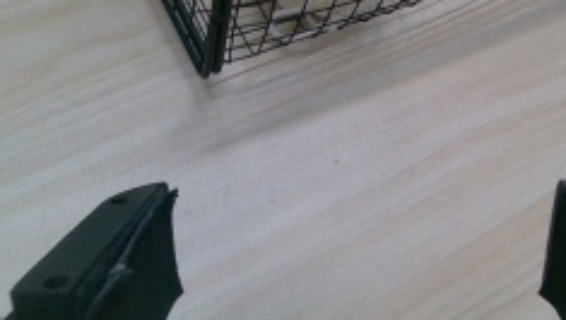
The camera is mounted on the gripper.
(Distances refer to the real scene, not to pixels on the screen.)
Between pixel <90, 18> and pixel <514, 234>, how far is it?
~7.4 in.

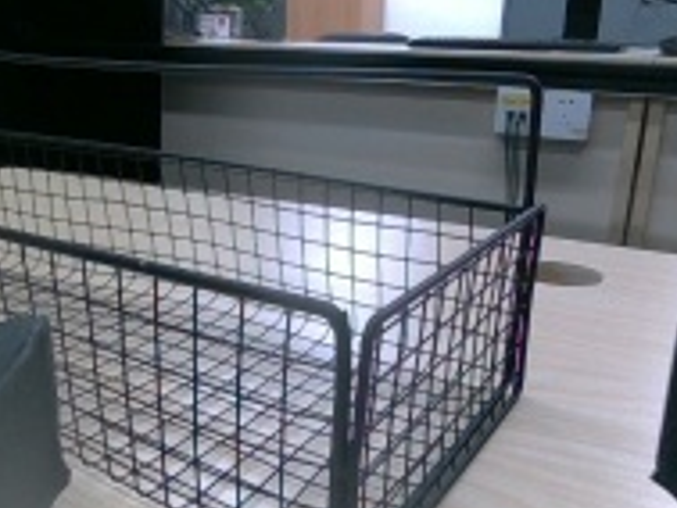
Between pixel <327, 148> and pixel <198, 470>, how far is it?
~38.0 in.

